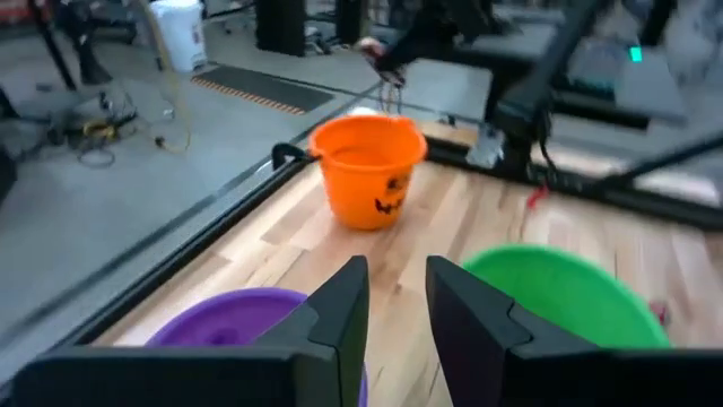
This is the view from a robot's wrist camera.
(1) how far is the green basket at (558, 286) away from the gripper tips
Solution: approx. 13.2in
(2) How far left/right must the TCP travel to sit in line with the purple basket at (229, 318)?
Solution: left by 4.9in
(3) Depth estimate for the purple basket at (229, 318), please.
Solution: approx. 12.1in
(4) Up or down in my own frame, to aim at the purple basket at (229, 318)?
Solution: down
